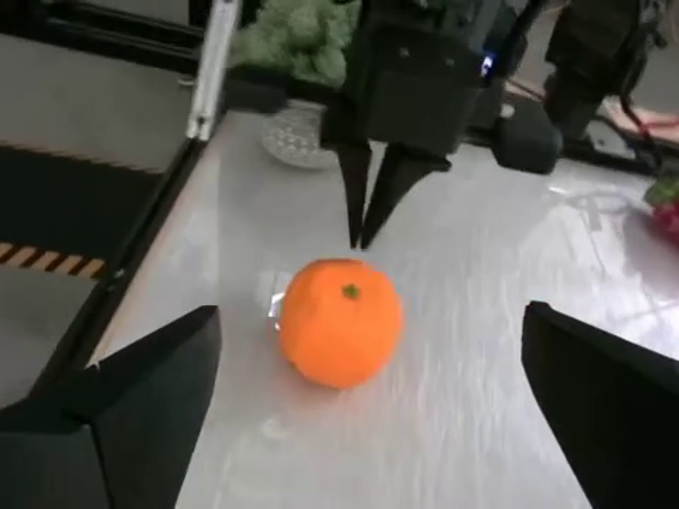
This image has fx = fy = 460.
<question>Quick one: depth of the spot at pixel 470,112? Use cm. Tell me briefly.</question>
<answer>About 19.7 centimetres.</answer>
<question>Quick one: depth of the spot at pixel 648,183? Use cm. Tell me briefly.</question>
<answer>About 50.6 centimetres.</answer>
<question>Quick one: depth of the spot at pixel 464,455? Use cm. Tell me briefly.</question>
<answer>About 26.1 centimetres.</answer>
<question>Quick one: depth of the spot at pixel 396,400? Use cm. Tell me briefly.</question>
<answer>About 27.6 centimetres.</answer>
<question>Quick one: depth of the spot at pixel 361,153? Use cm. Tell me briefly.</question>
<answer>About 26.0 centimetres.</answer>
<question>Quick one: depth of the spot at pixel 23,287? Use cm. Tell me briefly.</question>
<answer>About 114.8 centimetres.</answer>
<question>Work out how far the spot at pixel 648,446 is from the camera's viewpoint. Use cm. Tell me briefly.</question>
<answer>It's roughly 7.3 centimetres from the lens.</answer>
